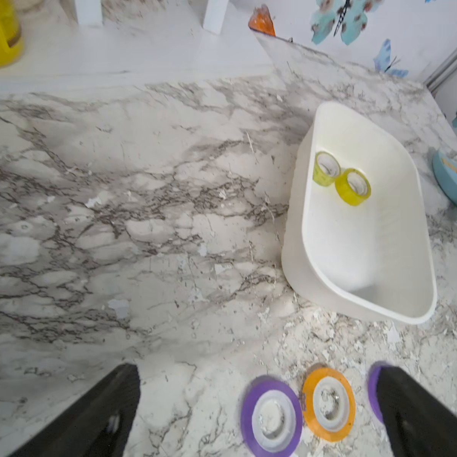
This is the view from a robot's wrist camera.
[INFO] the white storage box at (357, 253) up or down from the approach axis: down
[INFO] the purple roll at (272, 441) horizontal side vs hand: right
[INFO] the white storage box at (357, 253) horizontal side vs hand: right
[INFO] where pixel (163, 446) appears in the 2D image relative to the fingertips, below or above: below
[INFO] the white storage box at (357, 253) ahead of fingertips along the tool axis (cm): 21.1
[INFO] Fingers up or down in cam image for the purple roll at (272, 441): down
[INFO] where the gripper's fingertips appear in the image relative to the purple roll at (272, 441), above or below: above
